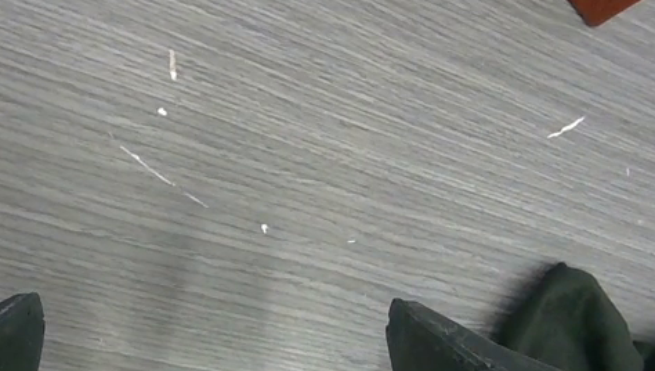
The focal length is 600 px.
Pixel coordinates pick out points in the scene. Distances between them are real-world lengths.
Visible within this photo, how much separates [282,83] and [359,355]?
10.9 centimetres

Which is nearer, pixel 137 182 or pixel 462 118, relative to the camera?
pixel 137 182

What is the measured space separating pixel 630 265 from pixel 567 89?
8.9 cm

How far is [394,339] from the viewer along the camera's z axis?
0.148 metres

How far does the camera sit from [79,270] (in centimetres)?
18.7

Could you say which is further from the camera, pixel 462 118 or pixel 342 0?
pixel 462 118

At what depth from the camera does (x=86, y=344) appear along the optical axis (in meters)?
0.185

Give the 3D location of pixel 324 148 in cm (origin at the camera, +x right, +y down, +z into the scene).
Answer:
(-0.2, -1.4, 23.8)

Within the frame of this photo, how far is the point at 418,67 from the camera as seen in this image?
0.265 m

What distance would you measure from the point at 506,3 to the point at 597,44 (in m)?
0.056

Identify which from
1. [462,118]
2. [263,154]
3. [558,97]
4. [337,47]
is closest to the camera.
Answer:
[263,154]

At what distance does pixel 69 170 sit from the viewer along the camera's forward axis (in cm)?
19.1

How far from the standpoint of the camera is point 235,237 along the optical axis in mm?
215

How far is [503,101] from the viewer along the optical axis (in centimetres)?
28.5

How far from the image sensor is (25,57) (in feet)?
0.621

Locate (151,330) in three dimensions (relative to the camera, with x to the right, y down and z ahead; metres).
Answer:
(-0.061, 0.050, 0.196)

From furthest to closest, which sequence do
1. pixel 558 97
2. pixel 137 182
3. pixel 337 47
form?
1. pixel 558 97
2. pixel 337 47
3. pixel 137 182

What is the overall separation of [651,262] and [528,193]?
81 millimetres

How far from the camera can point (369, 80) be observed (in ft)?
0.830

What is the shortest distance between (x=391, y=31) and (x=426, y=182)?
0.064m

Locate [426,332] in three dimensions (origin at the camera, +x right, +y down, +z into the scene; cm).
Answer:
(2.0, 3.0, 12.5)

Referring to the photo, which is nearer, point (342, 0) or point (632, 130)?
point (342, 0)

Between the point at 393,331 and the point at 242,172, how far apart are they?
96 mm
